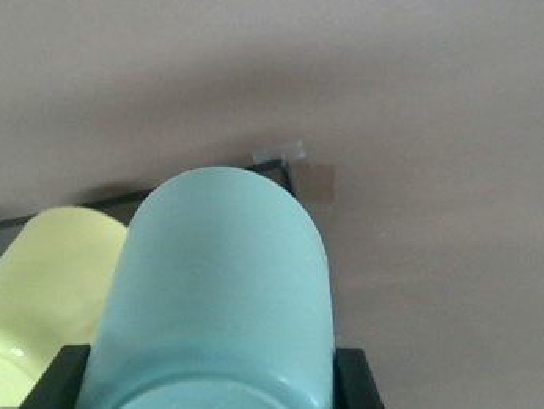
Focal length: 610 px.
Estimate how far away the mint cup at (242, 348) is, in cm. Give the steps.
Real size: about 5.7 cm
Endpoints: (91, 348), (334, 348)
Apparent size = 334 - 91 = 243 px
Distance from the camera = focal length * real size / apparent size = 610 * 5.7 / 243 = 14.3 cm
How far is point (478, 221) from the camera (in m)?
0.367
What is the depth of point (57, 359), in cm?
14.5
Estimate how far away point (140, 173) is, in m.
0.368
